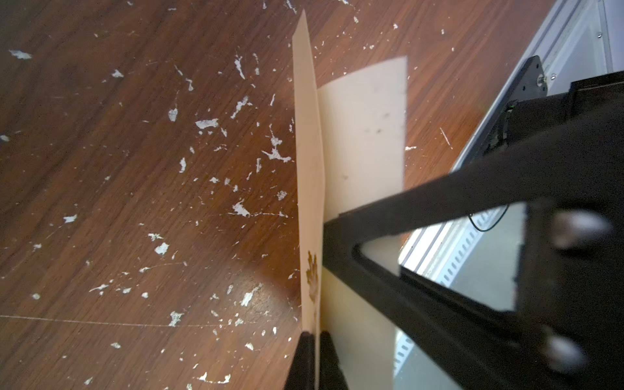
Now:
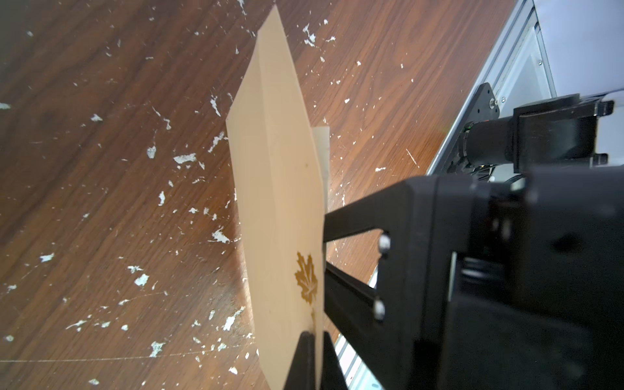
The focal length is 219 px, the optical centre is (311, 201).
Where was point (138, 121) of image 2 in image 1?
[160, 80]
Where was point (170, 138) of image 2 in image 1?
[192, 101]
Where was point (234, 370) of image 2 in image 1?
[250, 346]
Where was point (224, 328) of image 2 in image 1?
[242, 303]
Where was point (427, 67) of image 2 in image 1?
[471, 35]
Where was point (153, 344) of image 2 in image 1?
[172, 314]
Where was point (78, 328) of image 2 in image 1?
[101, 291]
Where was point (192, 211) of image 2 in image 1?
[213, 180]
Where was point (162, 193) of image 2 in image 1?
[183, 159]
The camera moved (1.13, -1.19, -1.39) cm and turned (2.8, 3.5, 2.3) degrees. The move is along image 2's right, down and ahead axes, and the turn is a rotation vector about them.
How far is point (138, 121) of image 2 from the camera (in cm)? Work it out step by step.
Same point in image 1: (160, 80)
Lens distortion: small, but non-square pixels can throw off triangulation
Depth by eye ≈ 16.7 cm
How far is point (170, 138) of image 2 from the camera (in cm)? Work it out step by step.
Same point in image 1: (192, 101)
Lens distortion: small, but non-square pixels can throw off triangulation
Depth by eye ≈ 17.7 cm
